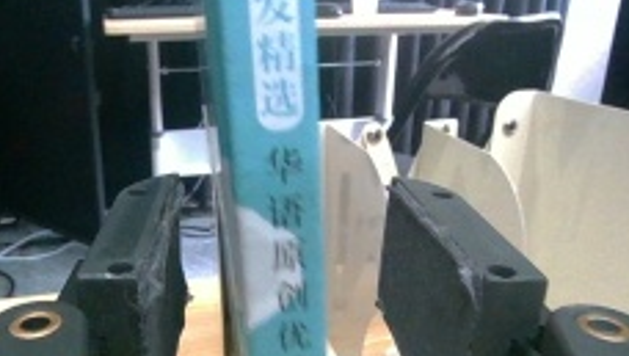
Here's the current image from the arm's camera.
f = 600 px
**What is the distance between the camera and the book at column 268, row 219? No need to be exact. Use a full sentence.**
The z-distance from the camera to the book at column 268, row 219 is 61 millimetres.

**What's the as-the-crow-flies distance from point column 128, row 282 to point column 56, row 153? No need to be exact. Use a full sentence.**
Taking depth into account, point column 128, row 282 and point column 56, row 153 are 1728 millimetres apart.

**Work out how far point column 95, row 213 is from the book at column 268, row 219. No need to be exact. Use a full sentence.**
In the real scene, point column 95, row 213 and the book at column 268, row 219 are separated by 1683 millimetres, point to point.

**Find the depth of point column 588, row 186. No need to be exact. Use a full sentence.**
Point column 588, row 186 lies at roughly 354 millimetres from the camera.

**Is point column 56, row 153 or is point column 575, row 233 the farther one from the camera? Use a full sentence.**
Of point column 56, row 153 and point column 575, row 233, the camera is farther from point column 56, row 153.

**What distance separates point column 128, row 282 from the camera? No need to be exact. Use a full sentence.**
As far as I can tell, point column 128, row 282 is 69 millimetres from the camera.

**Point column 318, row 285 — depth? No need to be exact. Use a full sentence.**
In this image, the depth of point column 318, row 285 is roughly 70 millimetres.

